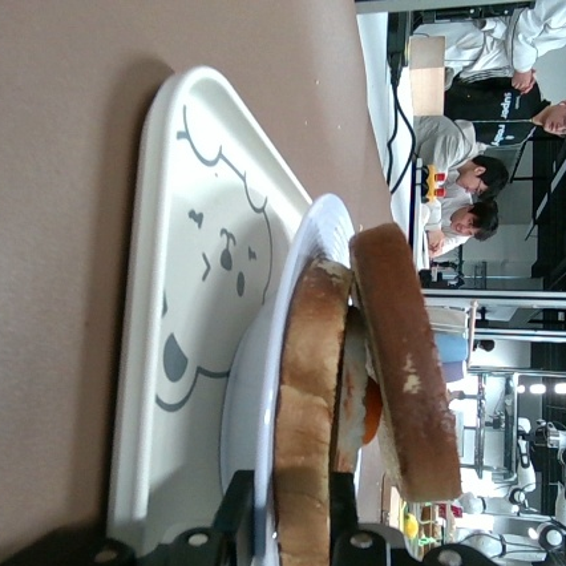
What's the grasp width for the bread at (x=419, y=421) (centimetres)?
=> About 2.2 cm
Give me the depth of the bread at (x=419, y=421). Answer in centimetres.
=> About 17.4 cm
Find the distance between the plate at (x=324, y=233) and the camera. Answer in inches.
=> About 8.8 in
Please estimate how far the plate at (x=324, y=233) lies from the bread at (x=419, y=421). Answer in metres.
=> About 0.094 m
